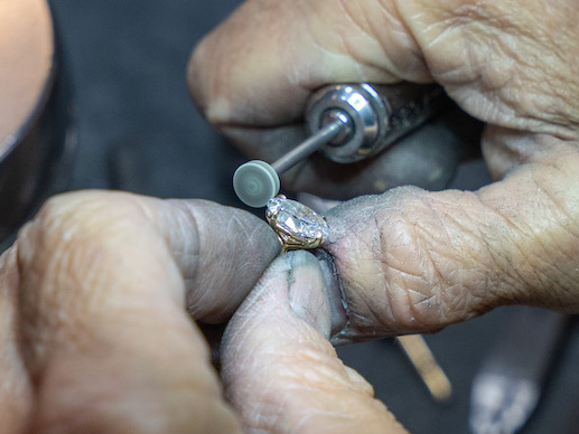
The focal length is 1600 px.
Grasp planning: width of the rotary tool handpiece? 1.4 centimetres
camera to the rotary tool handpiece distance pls 28.4 centimetres
